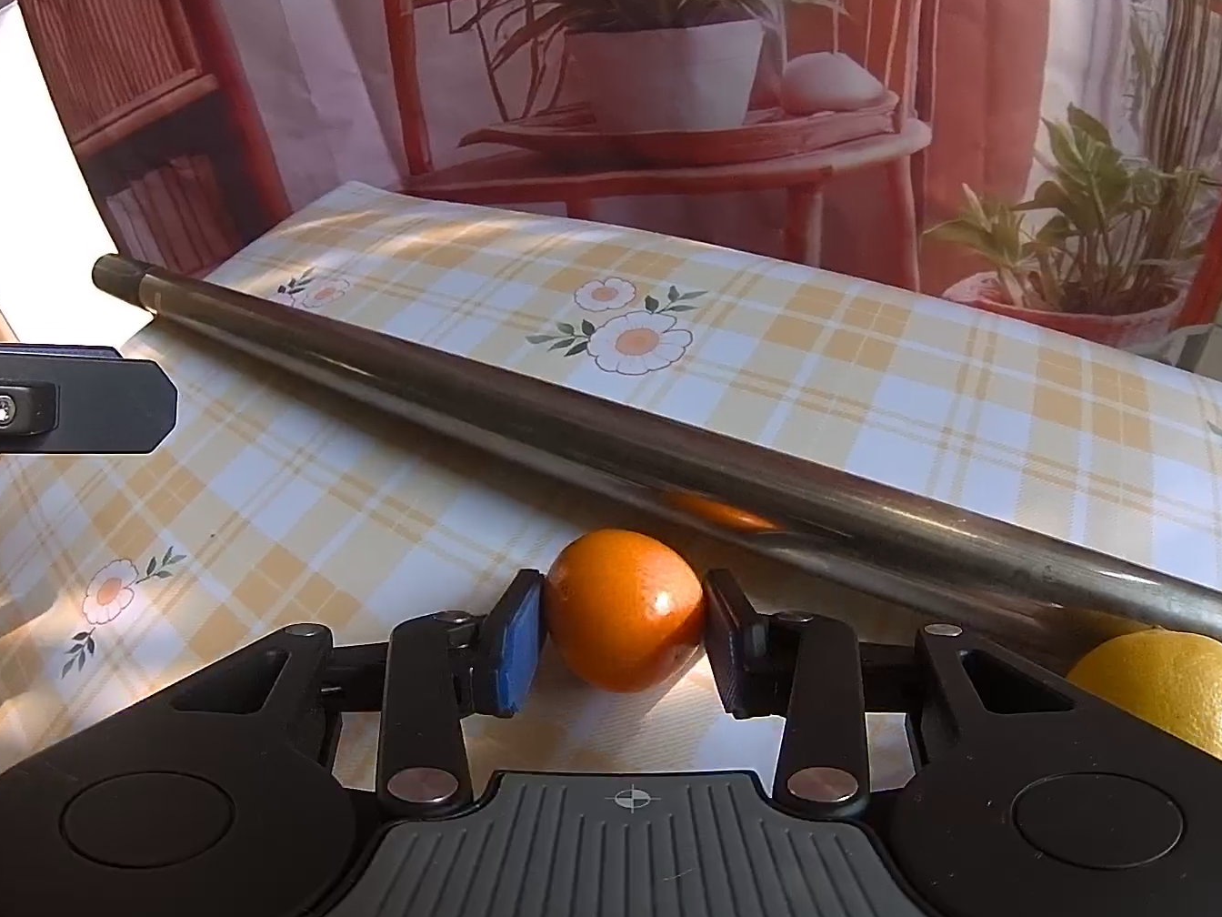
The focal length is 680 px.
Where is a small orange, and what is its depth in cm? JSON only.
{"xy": [622, 601], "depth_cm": 12.7}
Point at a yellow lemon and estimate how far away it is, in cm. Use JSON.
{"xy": [1183, 683], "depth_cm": 8.4}
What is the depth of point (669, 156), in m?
0.486
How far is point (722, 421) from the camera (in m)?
0.224
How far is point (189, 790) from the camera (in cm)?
4.8
